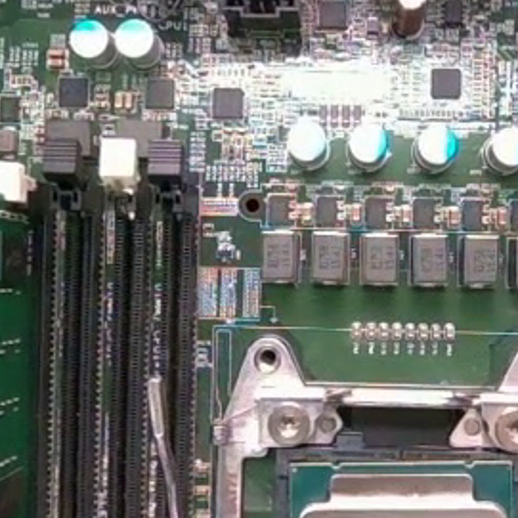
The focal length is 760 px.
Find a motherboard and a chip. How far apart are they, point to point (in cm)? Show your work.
Motherboard: at (325, 184), depth ≈ 16.0 cm
Chip: at (329, 247), depth ≈ 15.3 cm
Difference in the image plane ≈ 1.3 cm
Depth difference = 16.0 - 15.3 = 0.7 cm
Straight-line distance = √(difference in the image plane² + depth difference²) = √(1.3² + 0.7²) = 1.5 cm
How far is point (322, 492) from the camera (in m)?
0.150
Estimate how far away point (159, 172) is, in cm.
14.1
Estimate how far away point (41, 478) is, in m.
0.155
